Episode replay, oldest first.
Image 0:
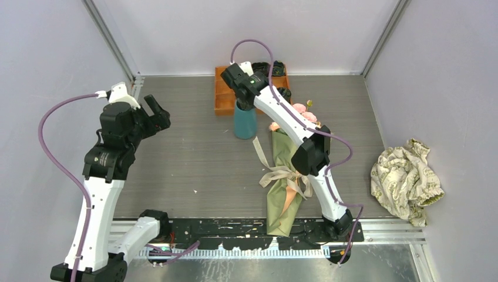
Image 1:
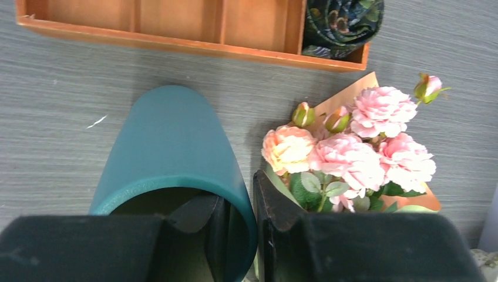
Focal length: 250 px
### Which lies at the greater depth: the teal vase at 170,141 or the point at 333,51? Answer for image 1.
point at 333,51

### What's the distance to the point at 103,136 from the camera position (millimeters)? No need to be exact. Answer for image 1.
284

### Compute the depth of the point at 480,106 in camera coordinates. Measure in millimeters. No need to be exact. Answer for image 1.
424

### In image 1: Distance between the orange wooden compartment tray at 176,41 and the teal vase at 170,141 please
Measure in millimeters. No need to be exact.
156

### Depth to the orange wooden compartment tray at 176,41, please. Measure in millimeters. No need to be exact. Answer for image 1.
242

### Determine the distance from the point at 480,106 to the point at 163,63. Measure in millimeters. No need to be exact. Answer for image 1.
509

